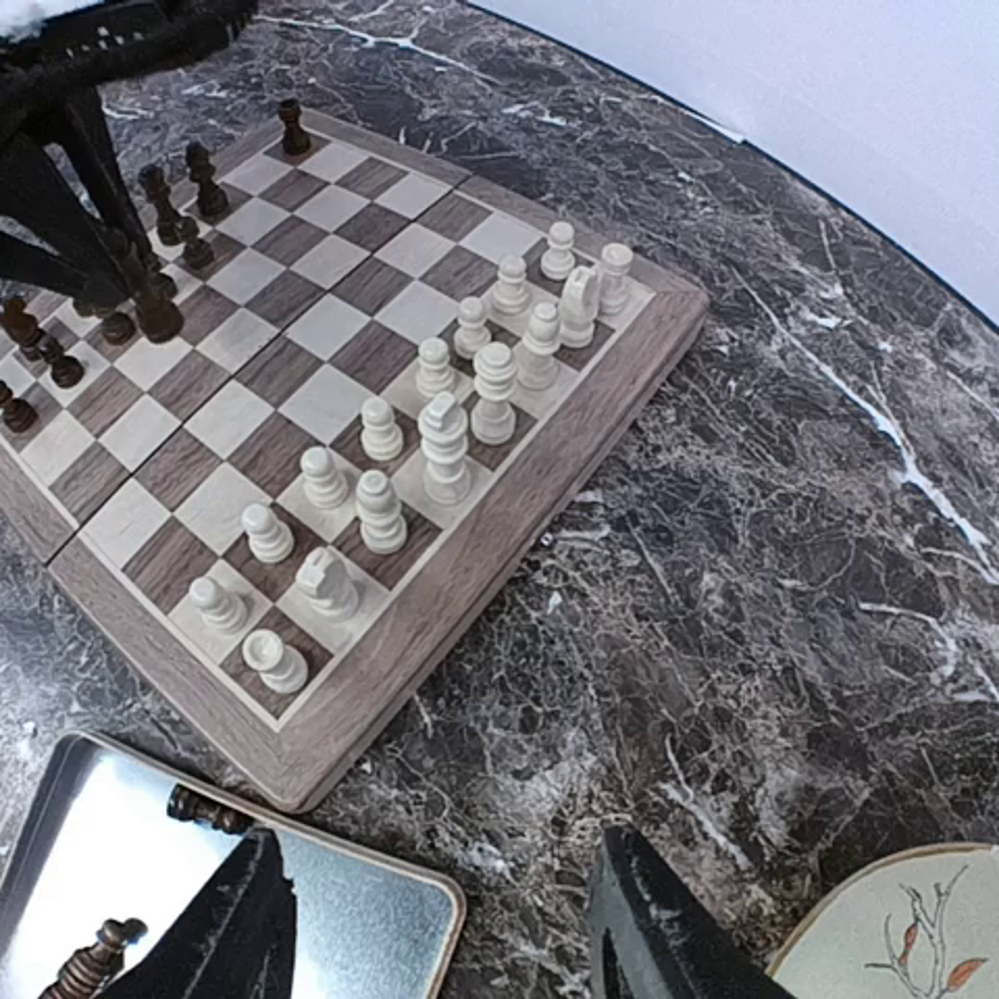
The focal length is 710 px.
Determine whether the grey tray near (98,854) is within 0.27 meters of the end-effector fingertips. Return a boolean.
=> true
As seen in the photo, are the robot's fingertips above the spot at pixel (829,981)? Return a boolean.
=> true
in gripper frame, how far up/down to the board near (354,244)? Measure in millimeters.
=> 57 up
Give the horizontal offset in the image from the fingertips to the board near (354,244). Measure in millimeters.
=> 43 to the left
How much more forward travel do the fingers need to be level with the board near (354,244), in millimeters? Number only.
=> 295
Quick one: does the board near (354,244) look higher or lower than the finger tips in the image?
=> higher
